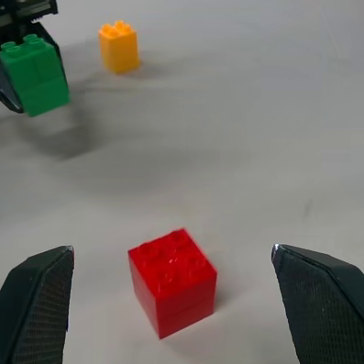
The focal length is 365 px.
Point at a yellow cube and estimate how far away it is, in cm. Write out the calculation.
Location: (118, 45)
Endpoints: (116, 22), (122, 73)
Size in pixels = √((122 − 116)² + (73 − 22)²) = 51 px
Physical size ≈ 5.0 cm
Distance from the camera = focal length × physical size / size in pixels = 365 × 5.0 / 51 = 35.8 cm
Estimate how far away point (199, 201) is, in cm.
23.5
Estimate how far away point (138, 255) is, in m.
0.165
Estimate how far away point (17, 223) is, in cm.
23.9
